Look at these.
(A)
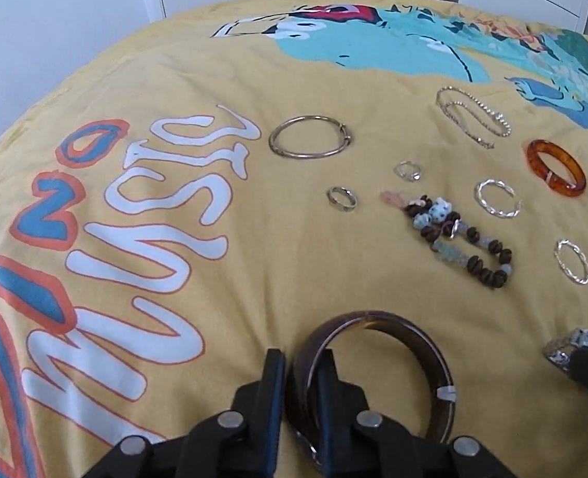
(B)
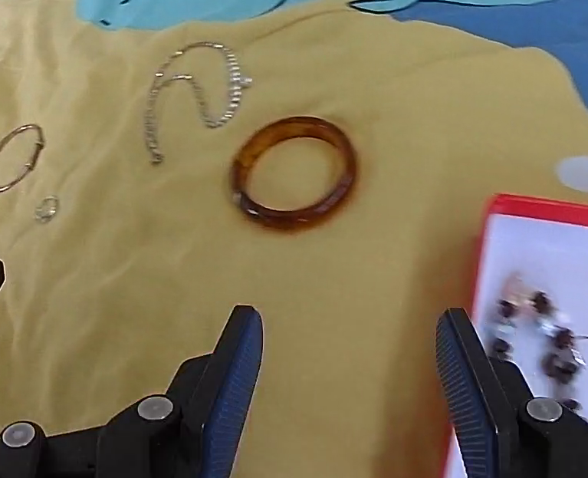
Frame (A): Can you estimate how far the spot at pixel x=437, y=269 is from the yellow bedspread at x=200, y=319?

About 13.4 cm

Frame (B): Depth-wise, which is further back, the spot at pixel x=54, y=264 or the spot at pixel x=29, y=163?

The spot at pixel x=29, y=163

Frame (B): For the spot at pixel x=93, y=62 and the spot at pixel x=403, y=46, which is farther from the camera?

The spot at pixel x=93, y=62

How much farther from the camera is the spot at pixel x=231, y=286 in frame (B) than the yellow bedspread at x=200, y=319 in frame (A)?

9.8 cm

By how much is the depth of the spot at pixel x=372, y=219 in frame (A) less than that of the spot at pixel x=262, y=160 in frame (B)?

8.5 cm

